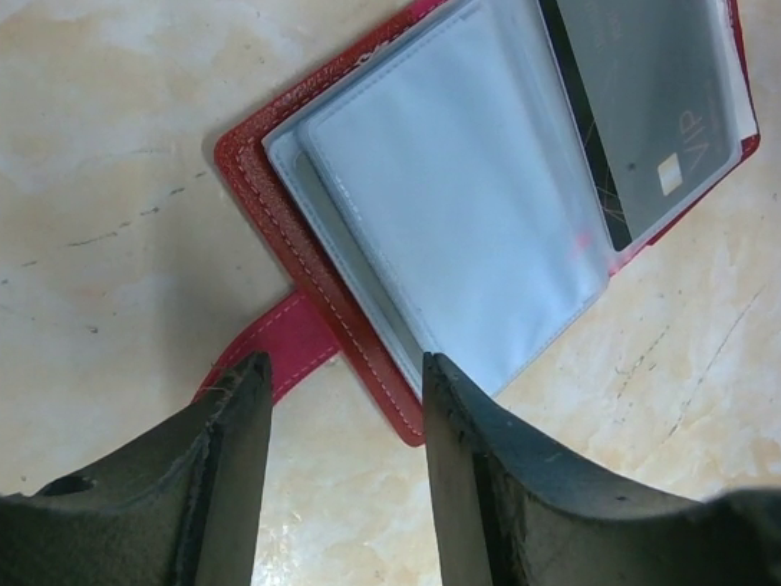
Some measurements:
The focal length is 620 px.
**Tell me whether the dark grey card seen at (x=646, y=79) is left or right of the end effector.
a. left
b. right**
b

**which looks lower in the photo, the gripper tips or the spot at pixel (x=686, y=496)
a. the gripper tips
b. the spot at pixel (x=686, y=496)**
b

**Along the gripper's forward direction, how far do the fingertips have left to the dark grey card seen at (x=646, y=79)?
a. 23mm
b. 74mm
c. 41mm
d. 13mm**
b

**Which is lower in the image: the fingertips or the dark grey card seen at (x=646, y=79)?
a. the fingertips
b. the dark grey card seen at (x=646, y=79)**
a

